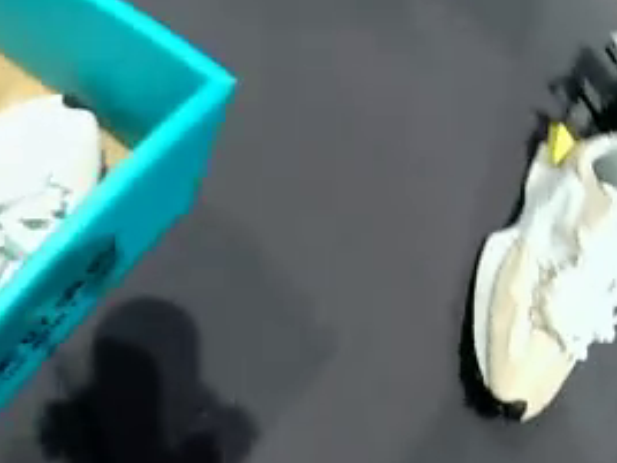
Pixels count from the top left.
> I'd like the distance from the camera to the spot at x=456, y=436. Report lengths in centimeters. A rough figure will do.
36 centimeters.
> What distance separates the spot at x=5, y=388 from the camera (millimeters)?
222 millimeters.
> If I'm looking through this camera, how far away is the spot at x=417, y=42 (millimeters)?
467 millimeters.
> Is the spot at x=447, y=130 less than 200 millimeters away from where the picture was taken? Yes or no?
No.
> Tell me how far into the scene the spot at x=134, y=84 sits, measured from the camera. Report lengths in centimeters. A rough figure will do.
24 centimeters.
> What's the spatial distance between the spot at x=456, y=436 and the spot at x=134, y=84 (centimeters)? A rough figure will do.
34 centimeters.
